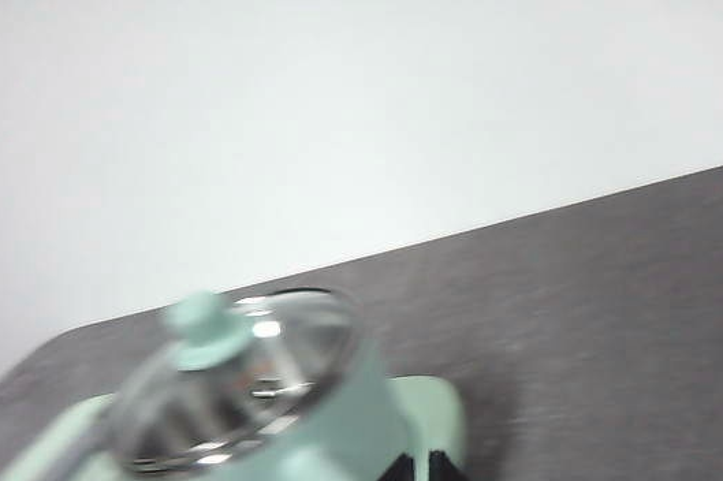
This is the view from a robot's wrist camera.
With 20 cm more along my pointing direction, would I still be short of the steamer at column 272, row 452? (Y/N)
N.
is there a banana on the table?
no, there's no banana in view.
For alignment with the steamer at column 272, row 452, is a rightward move of the end effector required? (Y/N)
N.
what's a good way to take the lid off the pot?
grip the knob on top and lift it straight off, keeping clear of the glass.
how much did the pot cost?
can't tell from the photo
